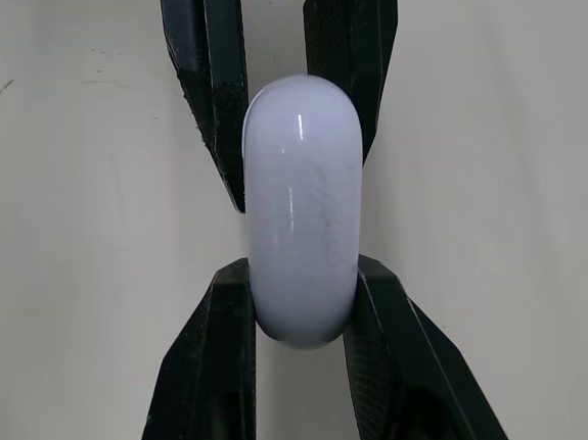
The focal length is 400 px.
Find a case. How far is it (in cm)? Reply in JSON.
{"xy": [302, 212], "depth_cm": 6.7}
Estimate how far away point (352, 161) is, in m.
0.07
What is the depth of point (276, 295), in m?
0.07
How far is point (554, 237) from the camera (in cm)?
18.3
